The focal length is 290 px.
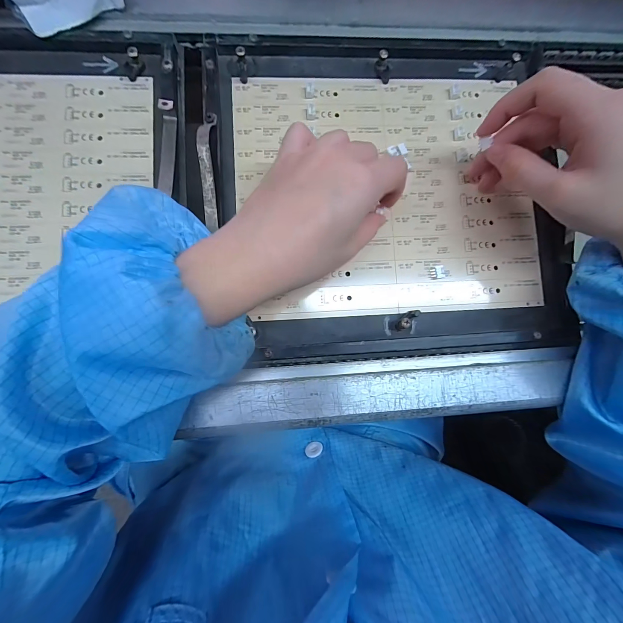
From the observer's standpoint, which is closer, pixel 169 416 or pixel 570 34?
pixel 169 416

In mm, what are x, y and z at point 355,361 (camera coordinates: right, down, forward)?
(36, 41, 239)

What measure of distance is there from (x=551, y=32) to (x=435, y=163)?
6.74 inches

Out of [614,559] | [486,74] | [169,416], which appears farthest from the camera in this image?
[486,74]

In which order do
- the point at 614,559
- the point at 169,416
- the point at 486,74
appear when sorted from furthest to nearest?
the point at 486,74
the point at 614,559
the point at 169,416

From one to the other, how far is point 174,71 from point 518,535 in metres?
0.440

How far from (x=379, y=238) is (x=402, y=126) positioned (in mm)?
104

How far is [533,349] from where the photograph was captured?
245 mm

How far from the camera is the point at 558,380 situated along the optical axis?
0.241m

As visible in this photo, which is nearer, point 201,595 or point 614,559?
point 201,595

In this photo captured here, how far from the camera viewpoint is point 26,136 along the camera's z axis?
23.0 cm

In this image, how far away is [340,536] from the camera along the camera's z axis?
9.04 inches

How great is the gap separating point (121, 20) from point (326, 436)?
0.432m

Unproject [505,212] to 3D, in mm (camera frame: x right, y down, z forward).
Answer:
(171, -88, 258)

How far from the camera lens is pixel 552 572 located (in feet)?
0.593

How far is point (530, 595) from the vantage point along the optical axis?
17.8 cm

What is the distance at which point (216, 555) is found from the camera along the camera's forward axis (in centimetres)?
20.8

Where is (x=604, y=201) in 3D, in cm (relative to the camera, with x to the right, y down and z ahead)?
(17.7, -6.6, 17.5)

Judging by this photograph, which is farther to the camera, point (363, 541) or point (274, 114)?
point (274, 114)

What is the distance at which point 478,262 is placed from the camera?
253mm

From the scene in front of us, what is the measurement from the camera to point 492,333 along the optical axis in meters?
0.242

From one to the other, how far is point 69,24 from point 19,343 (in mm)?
268

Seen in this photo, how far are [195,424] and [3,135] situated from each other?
271mm
